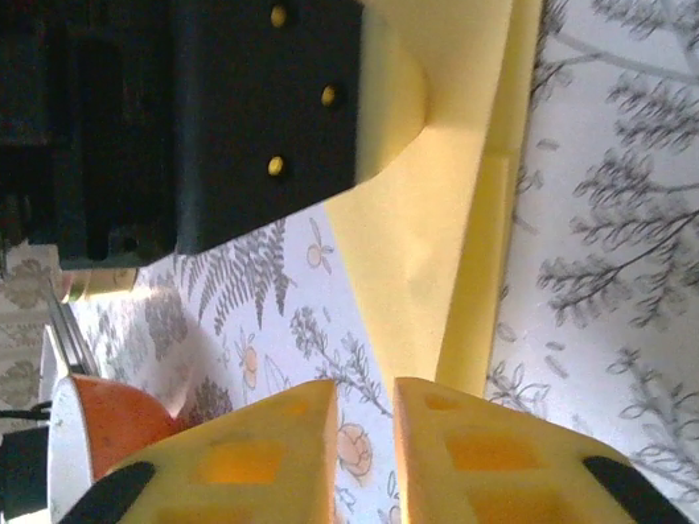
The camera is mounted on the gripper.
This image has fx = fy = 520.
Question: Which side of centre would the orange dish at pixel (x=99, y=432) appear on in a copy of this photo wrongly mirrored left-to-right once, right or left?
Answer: right

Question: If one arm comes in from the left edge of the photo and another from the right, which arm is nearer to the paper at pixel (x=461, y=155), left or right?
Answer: right

